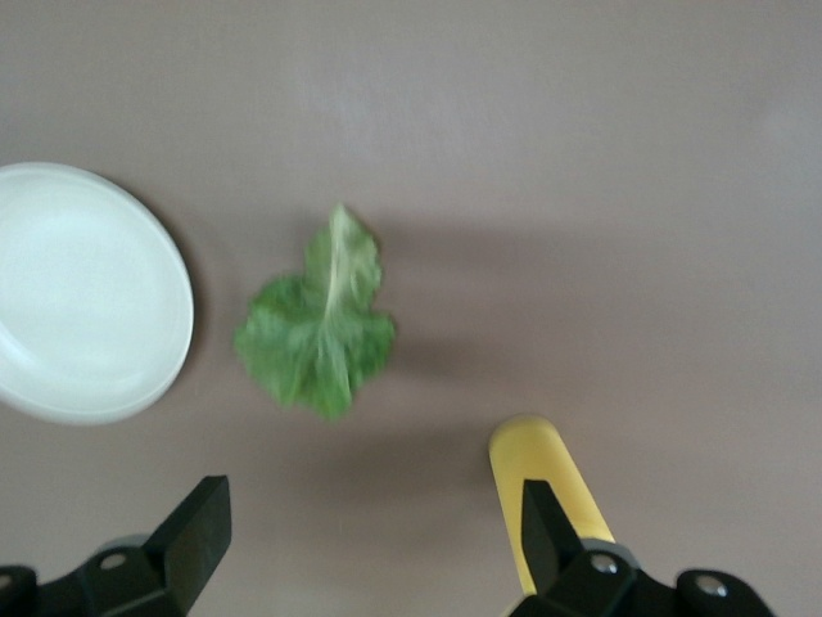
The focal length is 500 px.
Question: Which of the two gets the larger horizontal pixel coordinate, the green lettuce leaf or the yellow squeeze bottle @ (527, 453)?
Answer: the yellow squeeze bottle

Question: If the green lettuce leaf tows the yellow squeeze bottle @ (527, 453) behind it, which way is the pair heading in the image, left or right?
Answer: left

